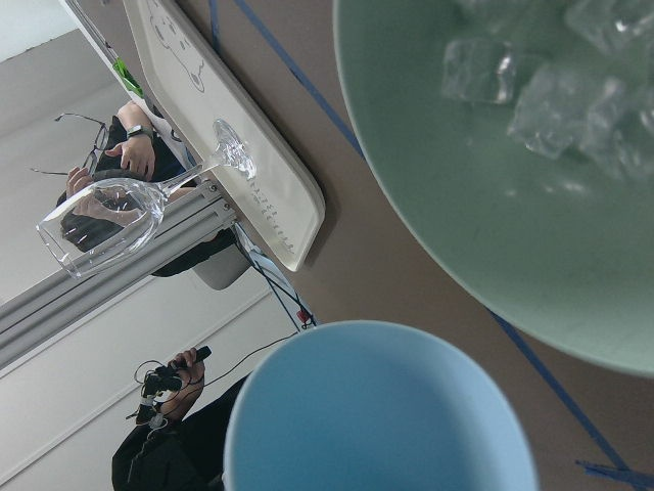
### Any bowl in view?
yes

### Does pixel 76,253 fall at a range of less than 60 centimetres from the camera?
yes

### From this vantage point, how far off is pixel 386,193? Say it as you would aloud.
eighteen centimetres

